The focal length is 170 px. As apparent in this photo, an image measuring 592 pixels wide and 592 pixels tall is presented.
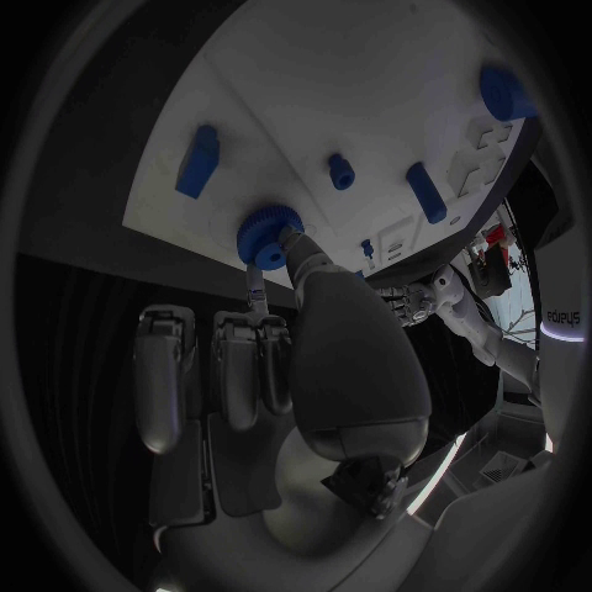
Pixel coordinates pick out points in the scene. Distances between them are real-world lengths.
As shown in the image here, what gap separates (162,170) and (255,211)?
7.4 cm

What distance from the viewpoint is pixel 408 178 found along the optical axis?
98 millimetres

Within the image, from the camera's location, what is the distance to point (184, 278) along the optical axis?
178mm

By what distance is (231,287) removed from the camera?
0.779 ft

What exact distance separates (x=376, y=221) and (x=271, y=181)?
0.446 ft

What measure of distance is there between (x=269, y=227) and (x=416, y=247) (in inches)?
11.15

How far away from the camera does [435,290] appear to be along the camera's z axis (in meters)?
0.34

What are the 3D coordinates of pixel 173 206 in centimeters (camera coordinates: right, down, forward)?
(-8.6, -5.1, 9.4)

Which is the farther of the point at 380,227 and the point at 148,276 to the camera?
the point at 380,227

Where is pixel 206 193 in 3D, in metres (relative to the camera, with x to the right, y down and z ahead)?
(-0.059, -0.056, 0.097)

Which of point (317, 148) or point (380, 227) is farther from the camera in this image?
point (380, 227)

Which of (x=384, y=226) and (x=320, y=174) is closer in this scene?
(x=320, y=174)

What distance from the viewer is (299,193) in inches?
4.72

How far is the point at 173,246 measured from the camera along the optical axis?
12.8 cm

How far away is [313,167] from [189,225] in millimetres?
102

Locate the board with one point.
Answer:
(370, 86)

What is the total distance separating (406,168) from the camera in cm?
9.4

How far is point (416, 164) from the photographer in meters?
0.09
